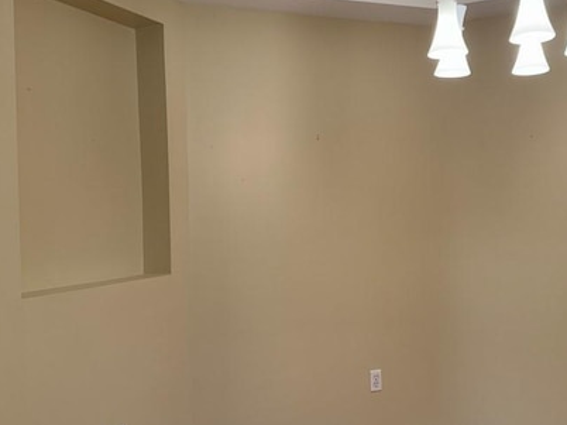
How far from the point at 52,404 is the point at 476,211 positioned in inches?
86.9

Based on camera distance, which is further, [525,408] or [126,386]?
[525,408]

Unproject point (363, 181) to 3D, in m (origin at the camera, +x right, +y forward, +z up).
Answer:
(0.42, 3.29, 0.16)

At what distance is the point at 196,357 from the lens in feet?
9.99

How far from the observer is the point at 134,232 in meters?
3.00

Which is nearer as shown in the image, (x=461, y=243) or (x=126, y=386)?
(x=126, y=386)

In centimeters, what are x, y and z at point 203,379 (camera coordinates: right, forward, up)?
(-38, 306, -80)

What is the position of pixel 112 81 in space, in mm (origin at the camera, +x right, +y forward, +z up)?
(-770, 2920, 592)

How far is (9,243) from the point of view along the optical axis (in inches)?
88.7

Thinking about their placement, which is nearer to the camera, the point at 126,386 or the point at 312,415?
the point at 126,386

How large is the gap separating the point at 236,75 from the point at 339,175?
72cm

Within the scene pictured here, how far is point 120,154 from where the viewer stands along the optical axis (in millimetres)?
2947

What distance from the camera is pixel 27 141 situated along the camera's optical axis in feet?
8.34

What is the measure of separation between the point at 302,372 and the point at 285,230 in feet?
2.37

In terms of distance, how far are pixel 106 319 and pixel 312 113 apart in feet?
4.63

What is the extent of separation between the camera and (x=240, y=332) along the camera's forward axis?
3112mm

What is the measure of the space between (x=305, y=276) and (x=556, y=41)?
172 cm

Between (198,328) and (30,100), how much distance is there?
1.25 meters

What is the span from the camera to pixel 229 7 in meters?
3.10

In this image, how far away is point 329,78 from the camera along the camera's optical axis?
3244mm

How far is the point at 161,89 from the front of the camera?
116 inches
